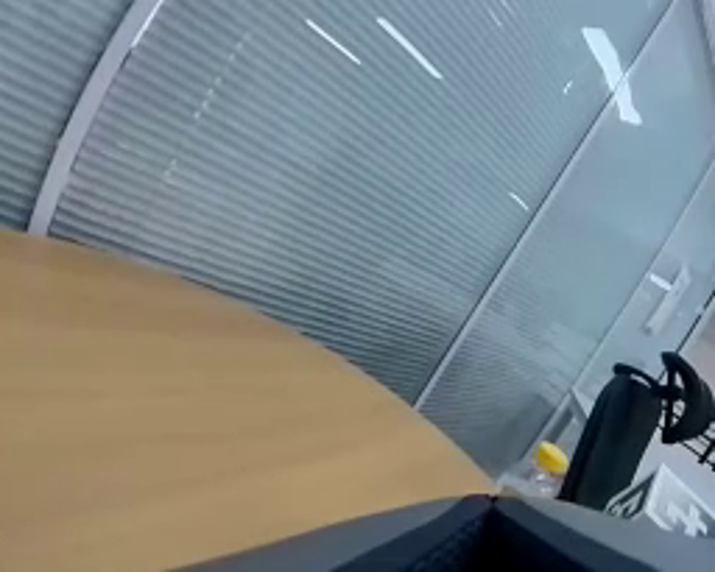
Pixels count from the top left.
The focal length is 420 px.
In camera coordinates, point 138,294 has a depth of 26 inches.
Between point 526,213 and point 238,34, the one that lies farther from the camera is point 526,213.
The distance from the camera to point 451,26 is 32 inches.
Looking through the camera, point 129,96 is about 26 inches away.
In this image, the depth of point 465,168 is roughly 40 inches.
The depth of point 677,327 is 99 inches.
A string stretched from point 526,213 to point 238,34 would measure 36 inches.
